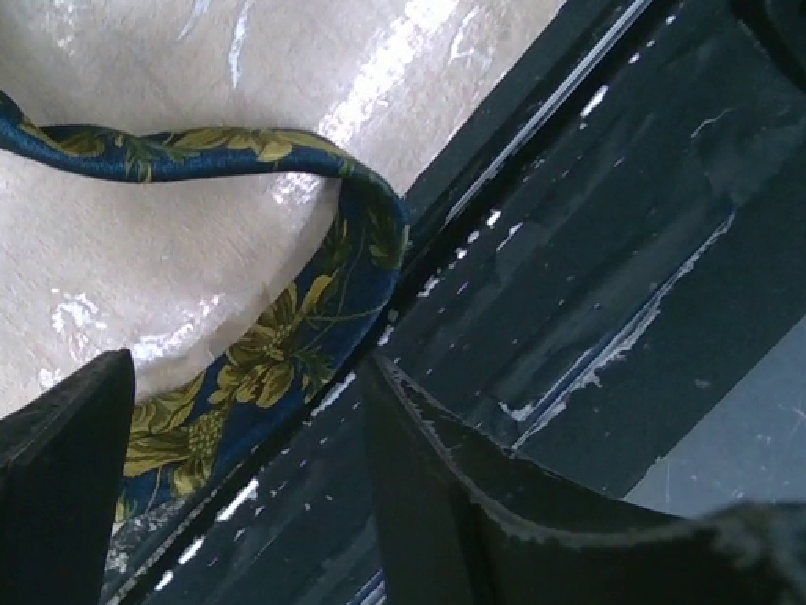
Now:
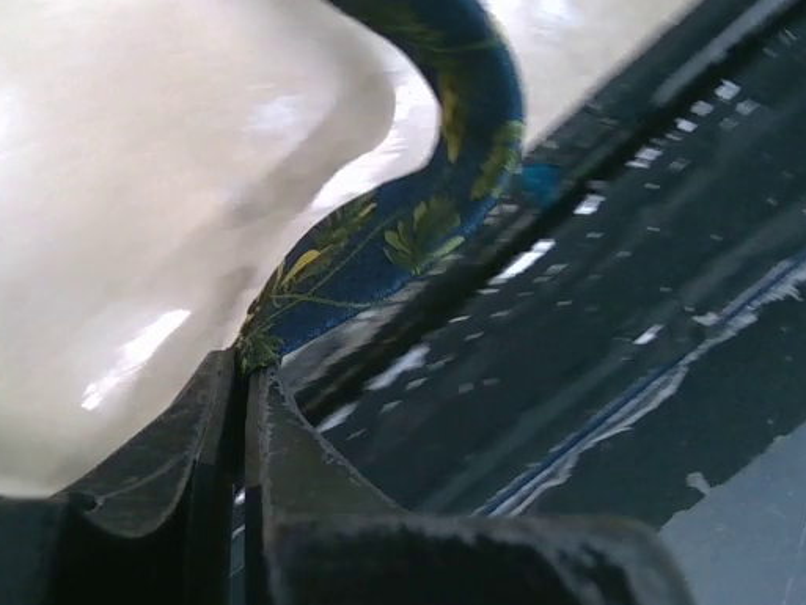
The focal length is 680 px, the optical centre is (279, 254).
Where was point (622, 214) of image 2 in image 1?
[419, 338]
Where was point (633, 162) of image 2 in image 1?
[423, 293]
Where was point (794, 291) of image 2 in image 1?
[595, 378]
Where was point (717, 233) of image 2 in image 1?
[514, 338]
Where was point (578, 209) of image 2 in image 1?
[381, 340]
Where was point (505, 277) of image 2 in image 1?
[324, 407]
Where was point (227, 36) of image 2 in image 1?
[16, 254]
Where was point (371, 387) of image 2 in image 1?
[219, 519]
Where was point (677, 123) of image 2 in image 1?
[455, 252]
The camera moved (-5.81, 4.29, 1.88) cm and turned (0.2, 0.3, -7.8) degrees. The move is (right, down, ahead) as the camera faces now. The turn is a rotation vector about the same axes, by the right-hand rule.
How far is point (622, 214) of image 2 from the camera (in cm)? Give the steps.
In image 1: (419, 338)
Lens distortion: small
Without the rotation = (419, 338) rotated by (-0.2, -0.3, 7.8) degrees = (403, 358)
Shift in x = 403 - 622 = -219 px
Pixels from centre = 403 - 279 = 124 px
Depth = (focal length · move right - pixels from centre · move ahead) / shift = (680 · (-5.81) - 124 · 1.88) / (-219) = (-3950.8 - 233.12) / (-219) = -4183.92 / (-219) = 19.1 cm
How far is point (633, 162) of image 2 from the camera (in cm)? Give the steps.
In image 1: (423, 293)
Lens distortion: small
Without the rotation = (423, 293) rotated by (-0.2, -0.3, 7.8) degrees = (413, 314)
Shift in x = 413 - 633 = -220 px
Pixels from centre = 413 - 279 = 134 px
Depth = (focal length · move right - pixels from centre · move ahead) / shift = (680 · (-5.81) - 134 · 1.88) / (-220) = (-3950.8 - 251.92) / (-220) = -4202.72 / (-220) = 19.1 cm
